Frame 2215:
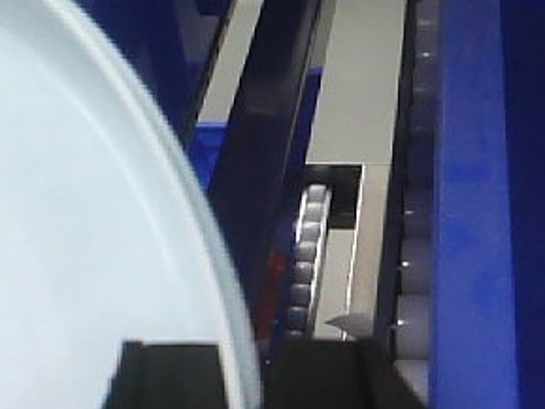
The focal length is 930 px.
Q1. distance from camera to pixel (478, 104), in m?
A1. roughly 0.27 meters

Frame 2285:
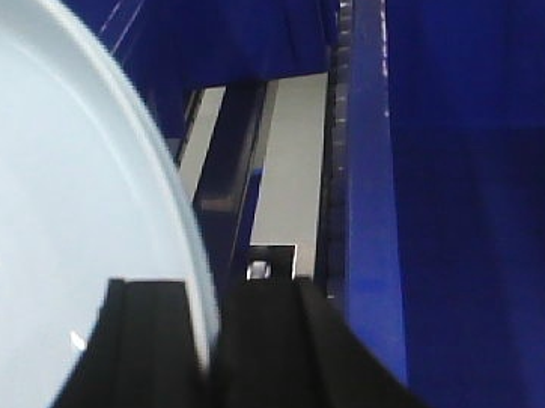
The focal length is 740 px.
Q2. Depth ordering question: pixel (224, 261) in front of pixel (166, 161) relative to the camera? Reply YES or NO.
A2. NO

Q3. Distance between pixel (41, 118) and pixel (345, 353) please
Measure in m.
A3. roughly 0.09 meters

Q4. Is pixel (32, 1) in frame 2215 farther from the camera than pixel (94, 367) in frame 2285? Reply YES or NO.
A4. YES

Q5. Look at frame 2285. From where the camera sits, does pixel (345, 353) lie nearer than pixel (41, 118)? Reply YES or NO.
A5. YES

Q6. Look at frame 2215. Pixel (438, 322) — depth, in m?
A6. roughly 0.21 meters

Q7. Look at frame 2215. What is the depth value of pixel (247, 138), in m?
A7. roughly 0.51 meters

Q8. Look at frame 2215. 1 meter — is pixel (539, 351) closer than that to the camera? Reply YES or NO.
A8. YES

